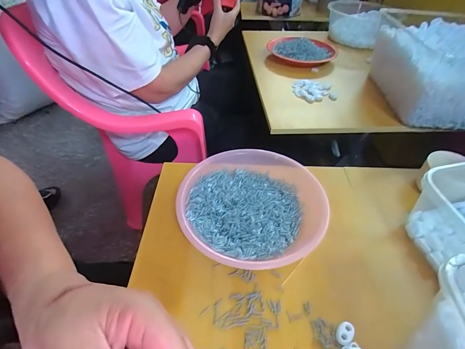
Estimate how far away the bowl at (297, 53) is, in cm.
76.6
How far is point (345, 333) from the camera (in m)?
0.27
